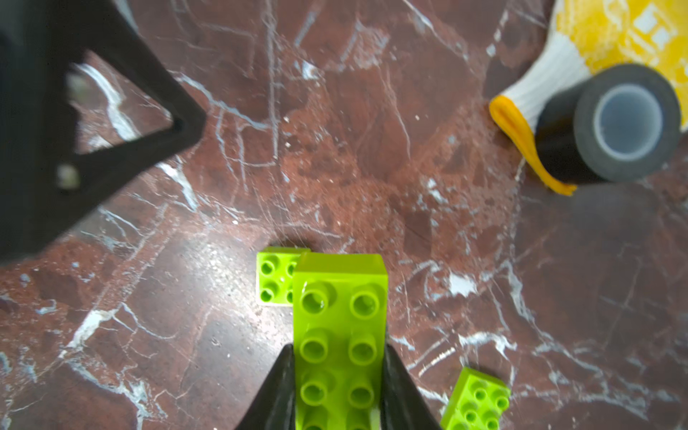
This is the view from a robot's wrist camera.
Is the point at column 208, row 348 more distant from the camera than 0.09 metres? yes
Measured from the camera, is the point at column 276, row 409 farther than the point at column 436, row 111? no
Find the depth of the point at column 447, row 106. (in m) Somewhere near 0.162 metres.
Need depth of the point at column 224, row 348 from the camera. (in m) Roughly 0.176 metres from the viewpoint.
